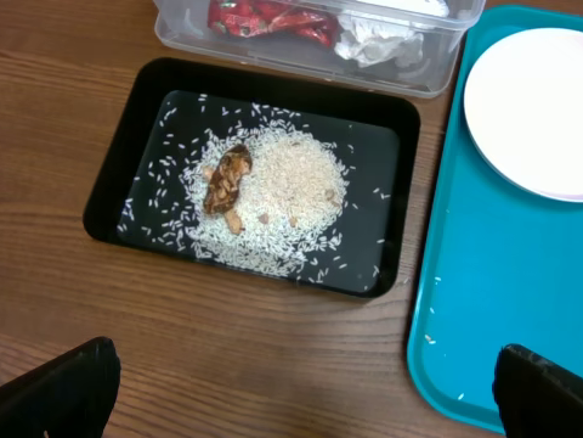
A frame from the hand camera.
[INFO] farther target (the spot at pixel <32, 138>, the spot at pixel <480, 325>): the spot at pixel <32, 138>
[INFO] farther from viewpoint the spot at pixel <305, 94> vs the spot at pixel <417, 354>: the spot at pixel <305, 94>
[INFO] the spot at pixel <440, 381> depth estimate: 32 cm
[INFO] camera depth of the spot at pixel <415, 183>: 37 cm
